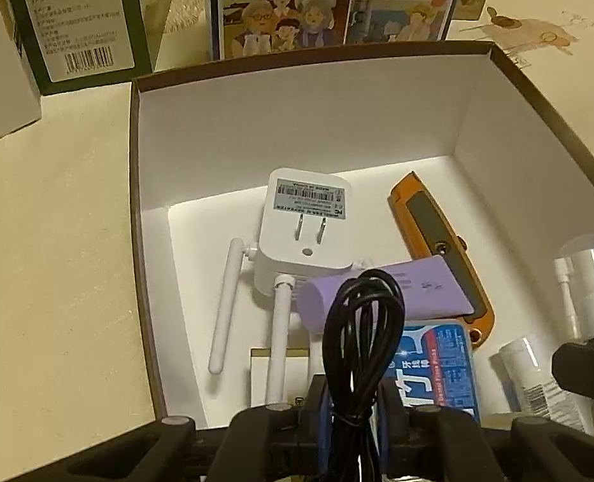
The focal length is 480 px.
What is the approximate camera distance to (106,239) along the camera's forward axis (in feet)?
1.091

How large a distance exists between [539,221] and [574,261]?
13.5 centimetres

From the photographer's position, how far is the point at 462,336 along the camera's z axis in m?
0.229

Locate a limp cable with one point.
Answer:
[360,338]

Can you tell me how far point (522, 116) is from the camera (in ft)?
0.932

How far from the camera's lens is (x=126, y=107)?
1.371 feet

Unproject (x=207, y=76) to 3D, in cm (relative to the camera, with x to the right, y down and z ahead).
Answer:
(-5.4, -9.8, 26.8)

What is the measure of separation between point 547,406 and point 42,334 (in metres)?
0.327

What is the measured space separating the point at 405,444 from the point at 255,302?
0.213m

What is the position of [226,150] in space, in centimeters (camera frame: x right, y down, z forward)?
(-4.9, -6.2, 31.9)

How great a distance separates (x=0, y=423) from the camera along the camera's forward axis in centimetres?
24.9

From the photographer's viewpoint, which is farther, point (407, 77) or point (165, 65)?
point (165, 65)

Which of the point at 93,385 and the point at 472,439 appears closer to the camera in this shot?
the point at 472,439

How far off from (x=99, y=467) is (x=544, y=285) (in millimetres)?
307

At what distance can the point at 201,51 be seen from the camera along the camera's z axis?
0.472 m

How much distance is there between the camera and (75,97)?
1.402 feet

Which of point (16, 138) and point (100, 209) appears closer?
point (100, 209)

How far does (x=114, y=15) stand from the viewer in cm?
38.0
